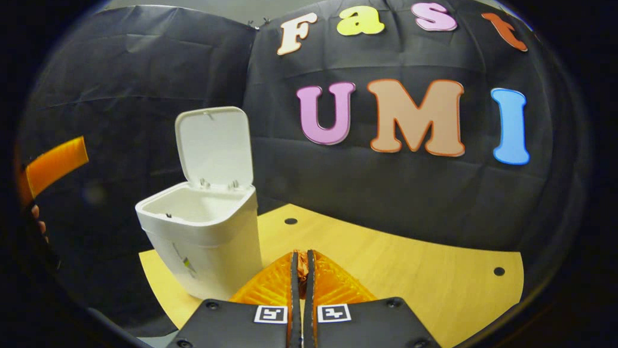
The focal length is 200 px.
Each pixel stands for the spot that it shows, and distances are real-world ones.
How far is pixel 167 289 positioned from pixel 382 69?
104.1cm

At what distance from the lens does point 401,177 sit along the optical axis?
65.0 cm

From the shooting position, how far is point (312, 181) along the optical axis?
882 mm

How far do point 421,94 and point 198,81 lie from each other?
1.162 metres

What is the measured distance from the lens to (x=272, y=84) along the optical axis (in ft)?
2.929

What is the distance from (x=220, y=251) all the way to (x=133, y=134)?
114.1 cm

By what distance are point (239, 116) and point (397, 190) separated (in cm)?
58.7

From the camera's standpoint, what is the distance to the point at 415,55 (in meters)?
0.526

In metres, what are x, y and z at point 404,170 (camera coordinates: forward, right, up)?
(0.639, 0.339, 0.019)

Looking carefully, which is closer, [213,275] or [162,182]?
[213,275]

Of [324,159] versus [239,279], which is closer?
[239,279]

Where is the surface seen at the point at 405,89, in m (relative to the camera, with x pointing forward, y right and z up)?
(0.584, 0.347, 0.343)

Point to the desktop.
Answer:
[399, 271]

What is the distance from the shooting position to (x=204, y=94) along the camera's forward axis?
37.45 inches

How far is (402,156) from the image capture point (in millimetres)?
638

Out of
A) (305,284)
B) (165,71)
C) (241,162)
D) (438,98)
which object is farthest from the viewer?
(165,71)

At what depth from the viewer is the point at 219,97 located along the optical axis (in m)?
0.961

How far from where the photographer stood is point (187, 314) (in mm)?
240
